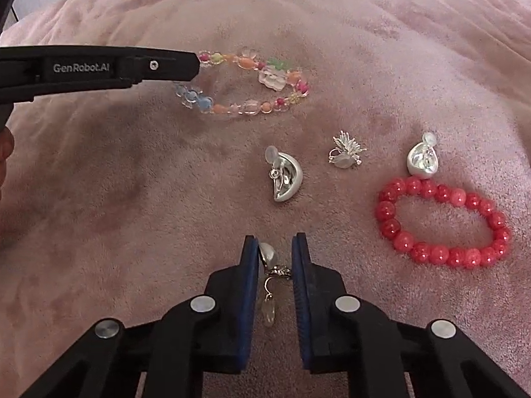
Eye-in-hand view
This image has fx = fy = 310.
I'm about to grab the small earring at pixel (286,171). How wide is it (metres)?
About 0.017 metres.
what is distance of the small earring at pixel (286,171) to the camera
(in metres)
Looks like 0.167 metres.
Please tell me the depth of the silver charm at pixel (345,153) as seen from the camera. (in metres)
That's 0.170 metres.
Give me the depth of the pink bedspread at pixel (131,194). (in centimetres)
I'd estimate 16.5 centimetres.
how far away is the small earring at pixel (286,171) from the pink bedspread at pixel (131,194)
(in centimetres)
Around 9.0 centimetres, point to point.
